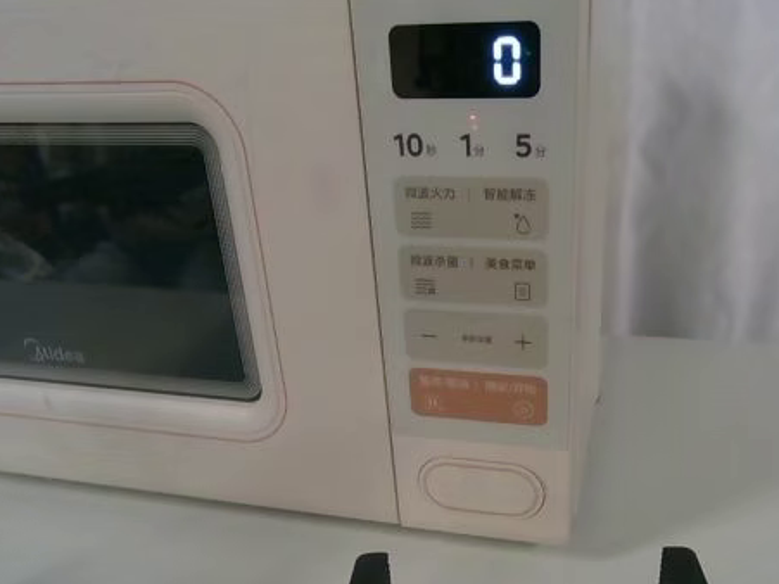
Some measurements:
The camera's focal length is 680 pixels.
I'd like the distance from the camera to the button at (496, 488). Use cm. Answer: Approximately 30.5 cm.
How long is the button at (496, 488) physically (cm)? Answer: Somewhere around 5.7 cm.
